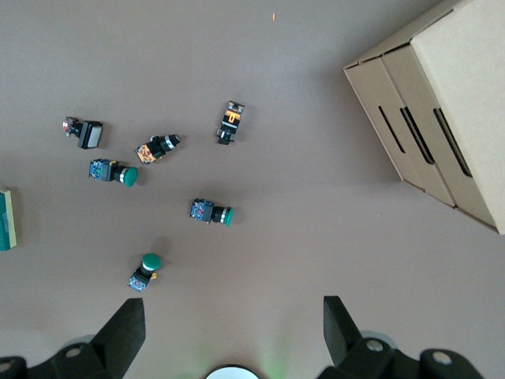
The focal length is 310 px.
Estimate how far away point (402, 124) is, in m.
0.429
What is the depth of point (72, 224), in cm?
62.2
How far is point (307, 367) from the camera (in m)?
0.713
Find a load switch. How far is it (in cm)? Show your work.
Location: (5, 220)
Edge pixels: (8, 190), (8, 249)
Apparent size = 249 − 190 = 59 px
Actual size ≈ 12.2 cm
Depth = focal length × actual size / apparent size = 310 × 12.2 / 59 = 64.1 cm
